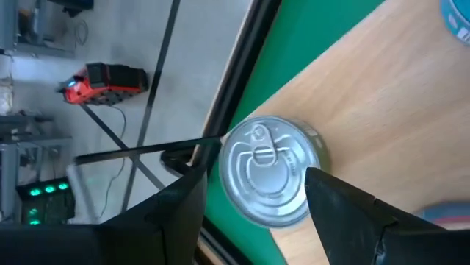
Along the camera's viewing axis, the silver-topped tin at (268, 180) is 18.9cm out.
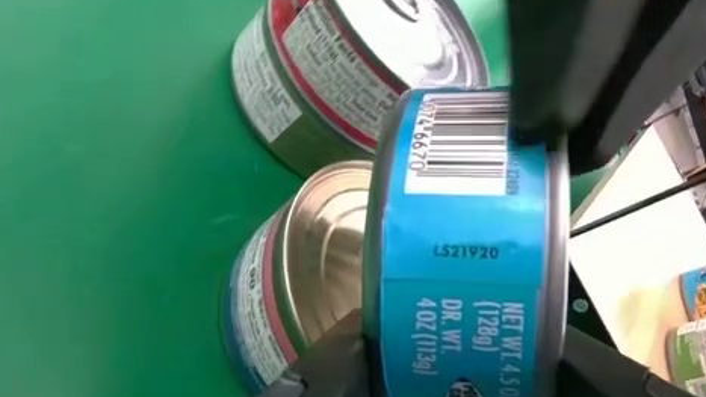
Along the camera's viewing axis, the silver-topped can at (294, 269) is 12.1cm out.
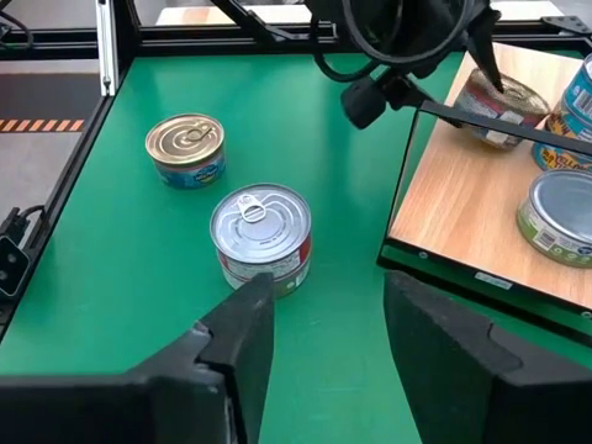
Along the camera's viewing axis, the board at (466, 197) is 37.7cm out.
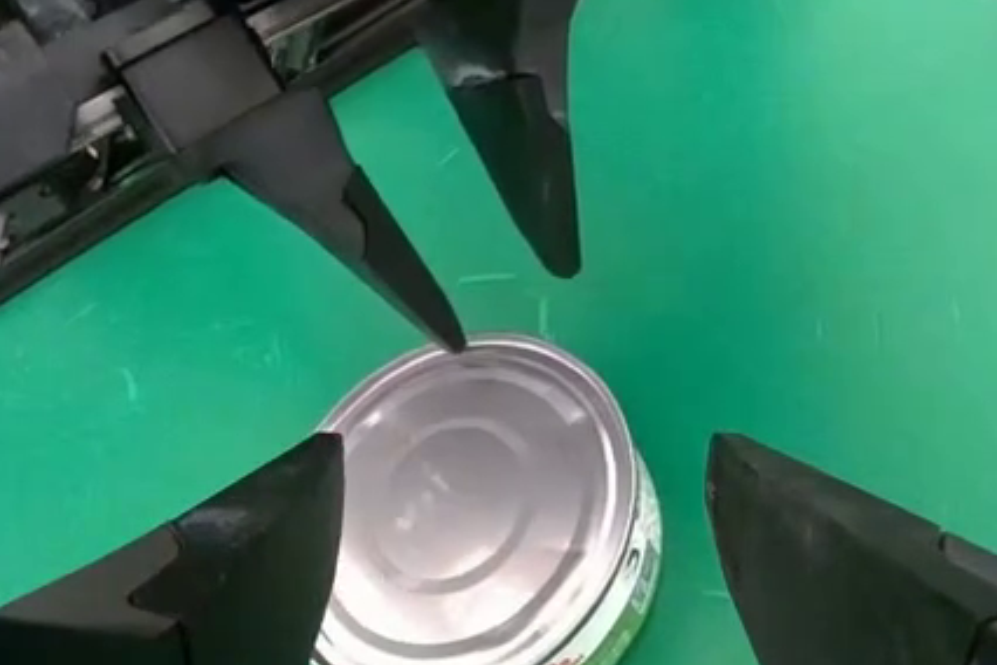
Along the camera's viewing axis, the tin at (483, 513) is 15.9cm out.
